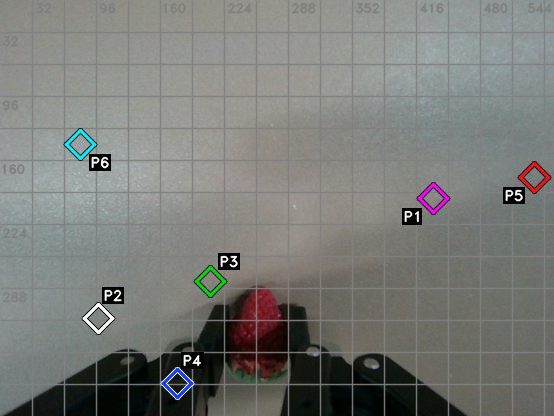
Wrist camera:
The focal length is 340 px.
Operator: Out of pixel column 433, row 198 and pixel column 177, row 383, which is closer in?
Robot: Pixel column 177, row 383.
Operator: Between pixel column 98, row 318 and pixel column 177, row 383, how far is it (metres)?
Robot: 0.09 m.
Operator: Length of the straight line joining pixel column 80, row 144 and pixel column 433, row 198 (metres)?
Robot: 0.16 m.
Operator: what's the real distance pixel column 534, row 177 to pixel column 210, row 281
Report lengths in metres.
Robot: 0.15 m.
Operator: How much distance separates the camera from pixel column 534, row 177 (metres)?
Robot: 0.15 m.
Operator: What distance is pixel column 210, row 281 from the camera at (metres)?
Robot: 0.16 m.
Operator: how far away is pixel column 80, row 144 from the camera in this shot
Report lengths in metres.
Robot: 0.15 m.
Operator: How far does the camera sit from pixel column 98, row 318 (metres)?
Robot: 0.16 m.
